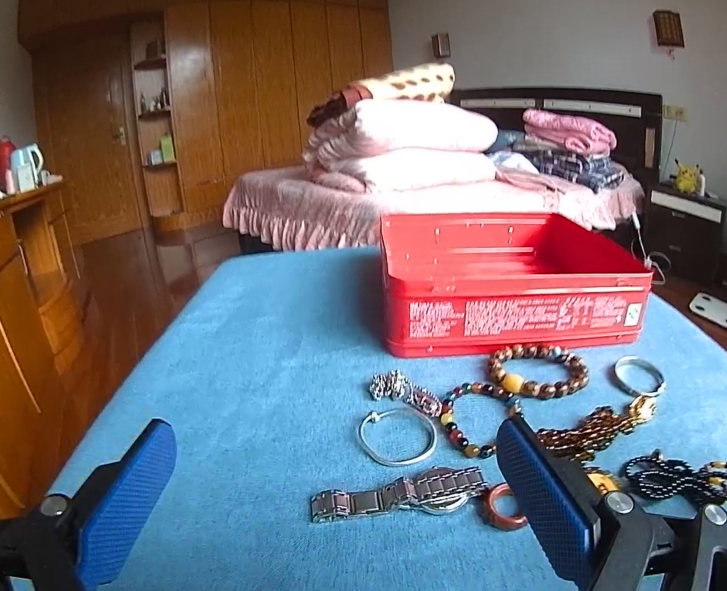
Pixel (516, 41) has a depth from the camera of 2.5 m.
From the camera's viewpoint, the farther of pixel (304, 222) and pixel (500, 120) is pixel (500, 120).
The distance between the camera and pixel (80, 102) comes out to 2.7 m.
The estimated depth of pixel (101, 193) from the camera is 3.1 m.
The image puts pixel (374, 204) at a depth of 1.2 m.
The Euclidean distance from pixel (374, 204) to pixel (304, 222) measures 0.4 m.
